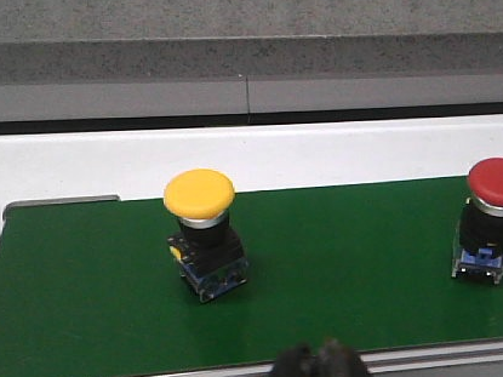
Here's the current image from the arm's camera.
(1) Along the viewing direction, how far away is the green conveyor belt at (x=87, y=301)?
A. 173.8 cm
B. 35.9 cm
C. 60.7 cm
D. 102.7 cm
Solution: B
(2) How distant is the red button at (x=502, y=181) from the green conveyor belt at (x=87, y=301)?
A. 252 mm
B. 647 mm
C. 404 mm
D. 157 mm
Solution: A
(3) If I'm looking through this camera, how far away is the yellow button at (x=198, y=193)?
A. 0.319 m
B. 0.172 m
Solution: A
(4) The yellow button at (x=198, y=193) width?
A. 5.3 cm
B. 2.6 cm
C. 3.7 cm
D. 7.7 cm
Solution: C
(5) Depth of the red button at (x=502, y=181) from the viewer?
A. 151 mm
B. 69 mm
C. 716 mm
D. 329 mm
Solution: D
